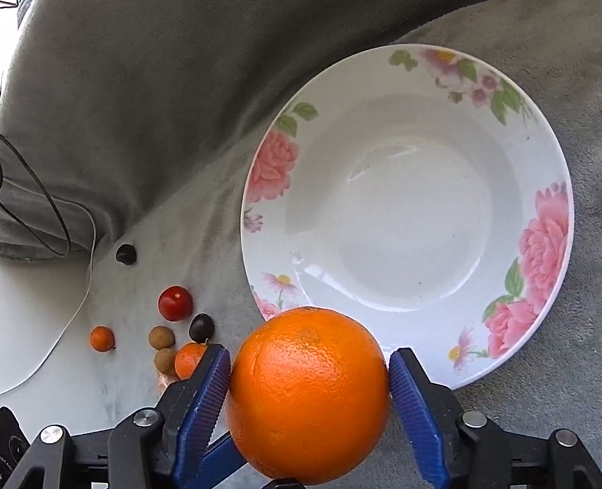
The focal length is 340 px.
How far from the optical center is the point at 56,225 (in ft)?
1.217

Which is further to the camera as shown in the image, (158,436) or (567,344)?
(567,344)

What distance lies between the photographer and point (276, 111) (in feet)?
0.822

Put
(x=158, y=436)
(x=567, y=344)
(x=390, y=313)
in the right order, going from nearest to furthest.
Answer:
(x=158, y=436) < (x=567, y=344) < (x=390, y=313)

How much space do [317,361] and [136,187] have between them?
1.091 ft

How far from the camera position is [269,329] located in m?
0.112

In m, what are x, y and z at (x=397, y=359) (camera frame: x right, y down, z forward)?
(0.032, 0.038, 0.104)

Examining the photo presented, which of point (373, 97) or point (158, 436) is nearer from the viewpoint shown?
point (158, 436)

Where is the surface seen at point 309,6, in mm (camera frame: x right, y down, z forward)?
(5, -151, 174)

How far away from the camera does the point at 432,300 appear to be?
15.8 centimetres

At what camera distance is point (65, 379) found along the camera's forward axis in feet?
1.346

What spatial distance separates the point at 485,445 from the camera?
5.9 cm

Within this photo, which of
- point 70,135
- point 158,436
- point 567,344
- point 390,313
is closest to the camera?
point 158,436

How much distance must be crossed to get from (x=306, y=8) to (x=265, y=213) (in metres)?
0.137

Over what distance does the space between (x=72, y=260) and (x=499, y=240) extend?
0.607m

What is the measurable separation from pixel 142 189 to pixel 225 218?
0.160 metres

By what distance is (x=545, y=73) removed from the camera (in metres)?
0.127

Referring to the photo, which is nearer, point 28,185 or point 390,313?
point 390,313

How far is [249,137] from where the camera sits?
0.256 meters

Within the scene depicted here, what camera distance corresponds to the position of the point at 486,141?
5.42 inches

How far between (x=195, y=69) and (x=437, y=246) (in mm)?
201

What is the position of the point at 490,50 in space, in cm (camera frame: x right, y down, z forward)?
(10.7, -11.3, 14.6)

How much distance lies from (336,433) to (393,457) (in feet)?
0.357
